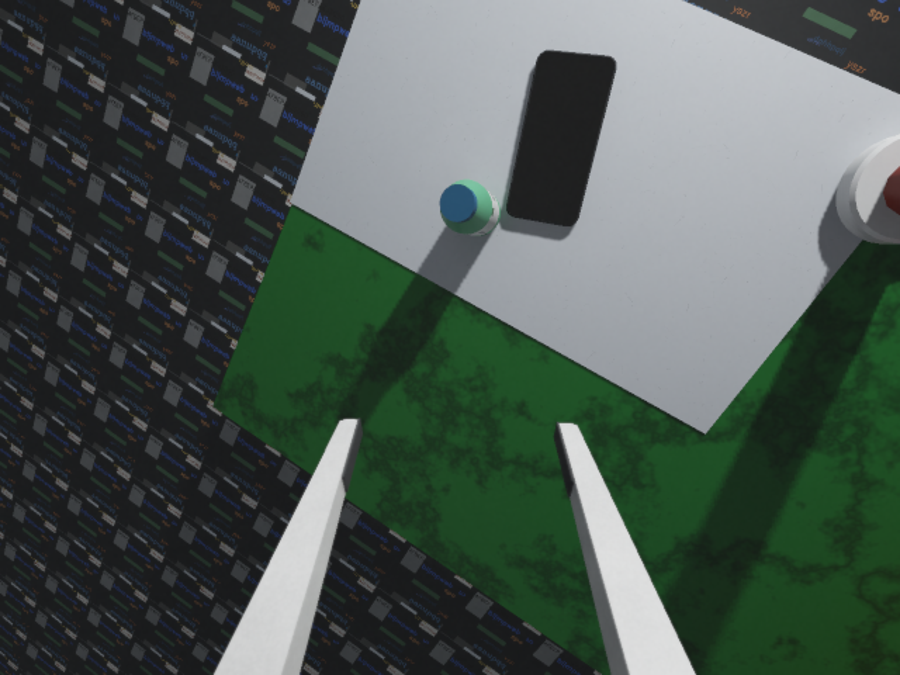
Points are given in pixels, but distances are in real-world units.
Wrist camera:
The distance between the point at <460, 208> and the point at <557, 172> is 13 cm.
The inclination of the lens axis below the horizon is 72°.
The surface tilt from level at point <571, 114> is 0°.
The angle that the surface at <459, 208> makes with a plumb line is 90°.
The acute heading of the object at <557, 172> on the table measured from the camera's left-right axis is 79°.
